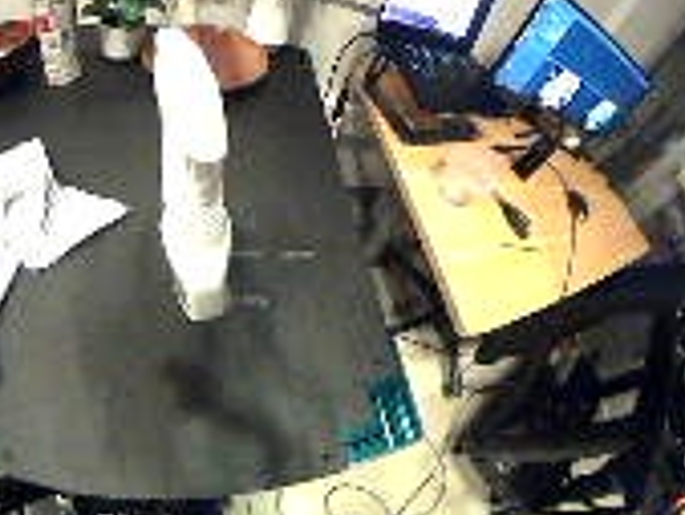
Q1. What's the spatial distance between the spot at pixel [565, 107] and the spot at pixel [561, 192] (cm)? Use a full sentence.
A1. The direct distance between the spot at pixel [565, 107] and the spot at pixel [561, 192] works out to 37.8 centimeters.

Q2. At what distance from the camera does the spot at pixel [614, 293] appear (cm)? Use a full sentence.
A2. The distance between the lens and the spot at pixel [614, 293] is 70.1 centimeters.

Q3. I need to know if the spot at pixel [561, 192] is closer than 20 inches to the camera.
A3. No

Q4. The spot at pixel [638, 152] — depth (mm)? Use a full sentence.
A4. From where the picture was taken, the spot at pixel [638, 152] is about 1177 millimeters away.

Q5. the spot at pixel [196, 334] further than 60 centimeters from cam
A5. No

